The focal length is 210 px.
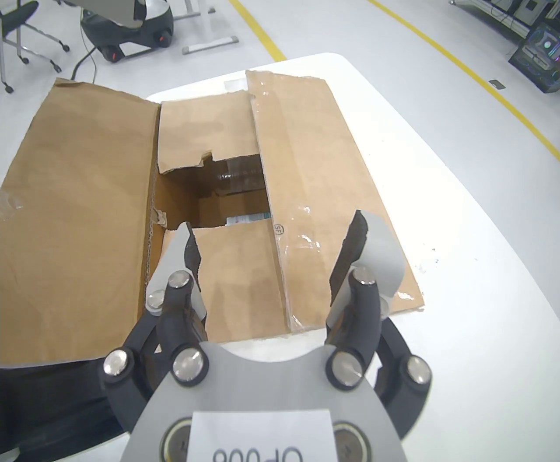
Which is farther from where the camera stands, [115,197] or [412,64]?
[412,64]

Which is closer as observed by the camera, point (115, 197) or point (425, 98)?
point (115, 197)

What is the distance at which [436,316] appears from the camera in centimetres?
30.7

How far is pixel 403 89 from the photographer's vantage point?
1451mm

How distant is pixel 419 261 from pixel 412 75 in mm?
1893

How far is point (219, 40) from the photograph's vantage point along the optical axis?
168.8 cm

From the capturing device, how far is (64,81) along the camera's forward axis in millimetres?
220

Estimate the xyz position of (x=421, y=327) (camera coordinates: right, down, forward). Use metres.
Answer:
(0.229, 0.157, 0.302)

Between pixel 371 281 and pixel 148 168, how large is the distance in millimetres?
250

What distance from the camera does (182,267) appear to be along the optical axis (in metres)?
0.09

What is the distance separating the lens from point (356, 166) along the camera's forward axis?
22.5cm

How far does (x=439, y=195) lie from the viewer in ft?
1.29

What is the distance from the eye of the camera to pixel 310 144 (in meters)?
0.23

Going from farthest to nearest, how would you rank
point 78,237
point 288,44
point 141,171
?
point 288,44
point 141,171
point 78,237

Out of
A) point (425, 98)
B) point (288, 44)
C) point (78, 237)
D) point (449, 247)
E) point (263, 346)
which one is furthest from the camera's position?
point (288, 44)

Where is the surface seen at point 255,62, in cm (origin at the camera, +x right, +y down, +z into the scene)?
(-11.8, -125.2, 157.5)

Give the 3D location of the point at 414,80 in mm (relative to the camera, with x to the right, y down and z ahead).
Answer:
(1094, -1095, 1492)

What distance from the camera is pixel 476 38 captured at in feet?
5.89

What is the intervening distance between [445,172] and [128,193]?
55.4cm

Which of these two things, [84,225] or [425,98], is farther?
[425,98]

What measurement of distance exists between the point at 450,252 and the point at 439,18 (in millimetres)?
3155

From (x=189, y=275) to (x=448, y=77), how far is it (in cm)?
236.3

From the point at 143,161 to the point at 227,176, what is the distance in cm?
14.1
